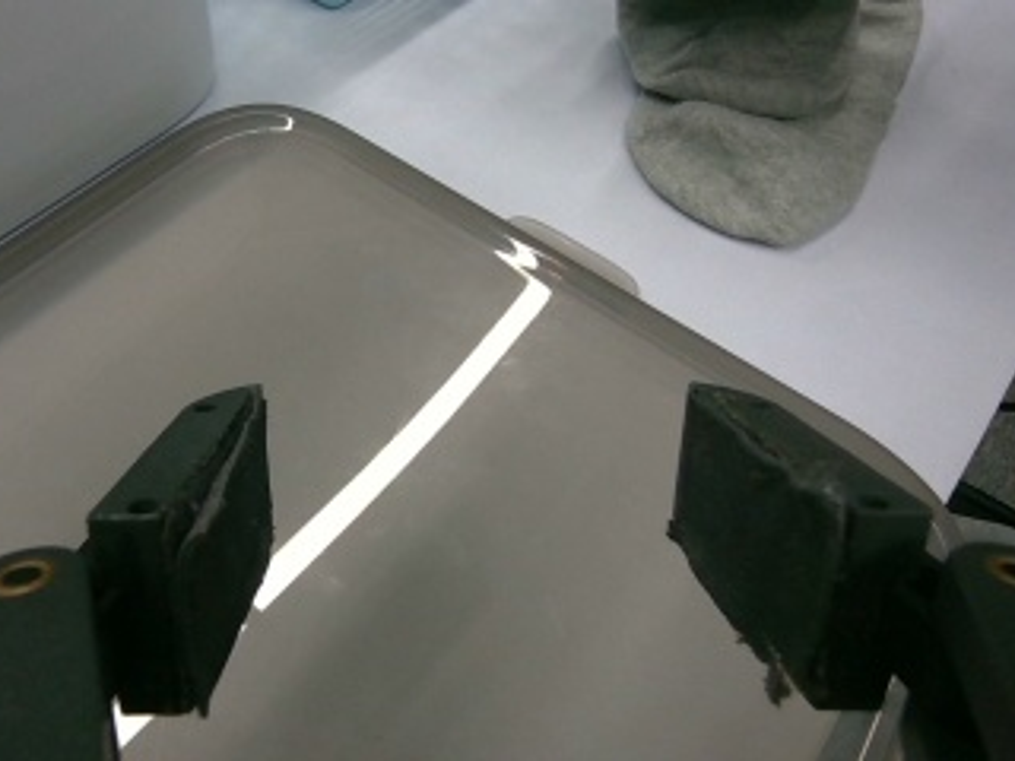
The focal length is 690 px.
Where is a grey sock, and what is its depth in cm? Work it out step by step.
Location: (766, 128)
Edges: (629, 123), (889, 123)
Apparent span = 889 − 629 = 260 px
Actual span ≈ 9.0 cm
Depth = focal length × actual span / apparent span = 690 × 9.0 / 260 = 23.9 cm
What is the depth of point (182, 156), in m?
0.210
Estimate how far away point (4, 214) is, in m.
0.186
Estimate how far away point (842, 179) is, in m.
0.218
